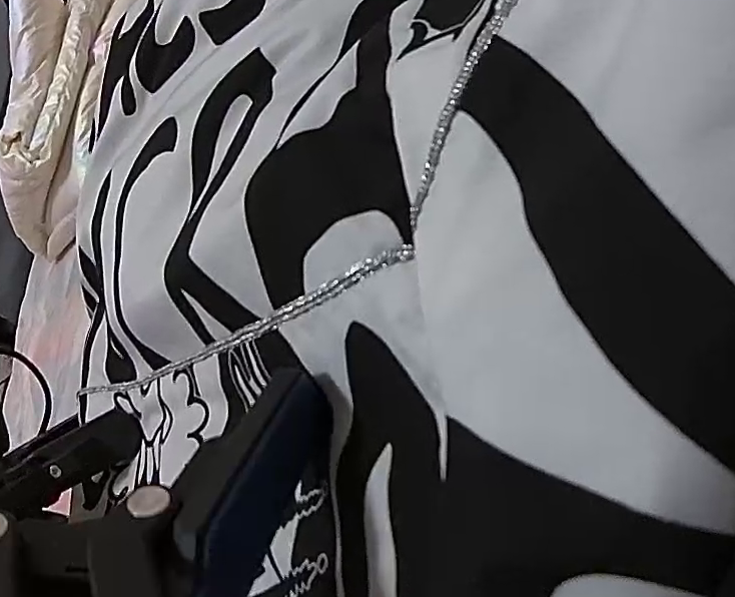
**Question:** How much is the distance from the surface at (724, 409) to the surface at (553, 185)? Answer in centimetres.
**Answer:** ~3.5 centimetres

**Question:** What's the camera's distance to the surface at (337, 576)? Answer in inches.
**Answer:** ~4.3 inches

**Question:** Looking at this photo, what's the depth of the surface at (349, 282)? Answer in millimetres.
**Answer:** ~112 millimetres

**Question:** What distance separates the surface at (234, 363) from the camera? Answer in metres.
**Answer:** ~0.149 metres

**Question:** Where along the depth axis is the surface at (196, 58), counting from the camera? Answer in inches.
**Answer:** ~7.6 inches

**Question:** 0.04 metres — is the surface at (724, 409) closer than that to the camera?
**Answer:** no

